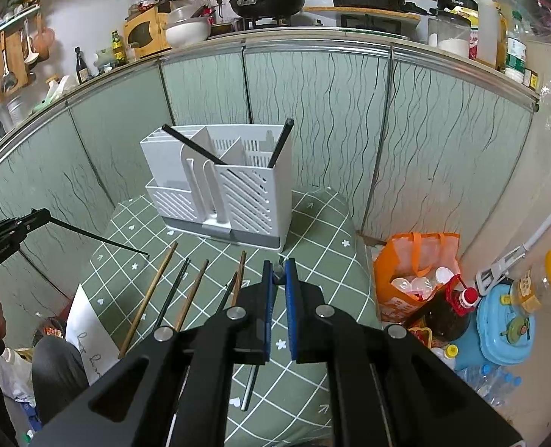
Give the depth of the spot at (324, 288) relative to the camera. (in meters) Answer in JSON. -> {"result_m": 0.336}
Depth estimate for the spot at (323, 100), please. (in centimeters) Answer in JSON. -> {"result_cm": 59.9}
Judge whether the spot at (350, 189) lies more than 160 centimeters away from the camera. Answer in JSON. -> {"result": false}
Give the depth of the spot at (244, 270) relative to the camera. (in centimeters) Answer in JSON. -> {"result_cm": 36.5}
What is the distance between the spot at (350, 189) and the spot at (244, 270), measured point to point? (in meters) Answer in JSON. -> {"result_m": 0.542}
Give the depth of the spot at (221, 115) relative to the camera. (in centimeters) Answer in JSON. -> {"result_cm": 81.3}
